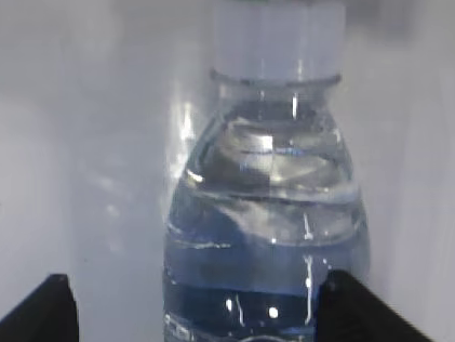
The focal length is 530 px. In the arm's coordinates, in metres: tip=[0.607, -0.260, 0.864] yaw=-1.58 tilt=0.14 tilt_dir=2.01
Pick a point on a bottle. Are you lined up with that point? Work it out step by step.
Bottle: pixel (267, 251)
Going straight down, the gripper lands at: (213, 163)
Error right in the picture ≈ 0.018 m
Error up in the picture ≈ -0.006 m
Picture right, in the arm's axes = (cos(yaw), sin(yaw)) = (cos(-1.58), sin(-1.58)) = (-0.009, -1.000)
Picture up, in the arm's axes = (-sin(yaw), cos(yaw)) = (1.000, -0.009)
Move = error right × picture right + error up × picture up = 0.018 × (-0.009, -1.000) + (-0.006) × (1.000, -0.009) = (-0.006, -0.018) m
Target = tip + move = (0.607, -0.260) + (-0.006, -0.018) = (0.601, -0.278) m
Distance to move = √((-0.006)² + (-0.018)²) = 0.019 m
Lined up (within 0.02 m)? 0.019 < 0.02, so yes
